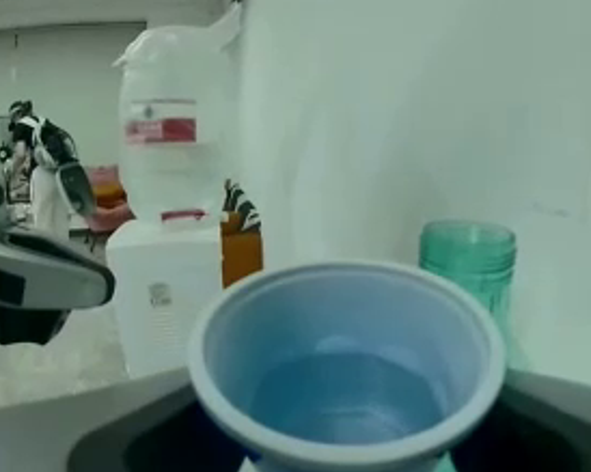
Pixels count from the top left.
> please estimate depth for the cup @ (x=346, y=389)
Approx. 11.0 centimeters
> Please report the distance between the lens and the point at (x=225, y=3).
Approx. 336.0 centimeters
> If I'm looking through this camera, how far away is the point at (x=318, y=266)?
Approx. 10.4 centimeters
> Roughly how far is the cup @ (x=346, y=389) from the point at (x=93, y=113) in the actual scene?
Approx. 453.8 centimeters
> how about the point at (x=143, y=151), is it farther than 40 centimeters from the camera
Yes
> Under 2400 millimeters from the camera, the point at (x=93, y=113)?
No
